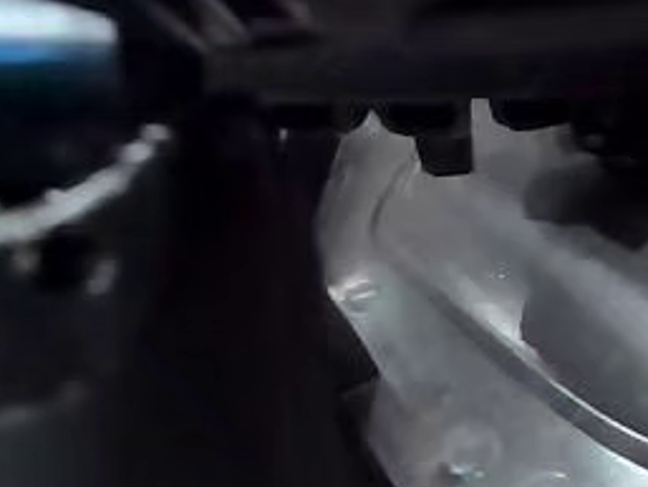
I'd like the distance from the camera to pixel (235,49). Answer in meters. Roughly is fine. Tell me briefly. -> Around 0.06 meters.
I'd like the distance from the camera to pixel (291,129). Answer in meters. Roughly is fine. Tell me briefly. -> Around 0.08 meters.
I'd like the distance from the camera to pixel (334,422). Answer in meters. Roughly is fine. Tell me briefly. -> Around 0.07 meters.
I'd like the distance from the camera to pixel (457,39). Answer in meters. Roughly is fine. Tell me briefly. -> Around 0.06 meters.
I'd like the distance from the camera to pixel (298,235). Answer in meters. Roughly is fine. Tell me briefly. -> Around 0.07 meters.
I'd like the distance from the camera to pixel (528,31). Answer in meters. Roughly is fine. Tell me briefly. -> Around 0.06 meters.
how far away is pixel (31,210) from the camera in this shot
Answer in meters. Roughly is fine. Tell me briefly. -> I'd estimate 0.05 meters.
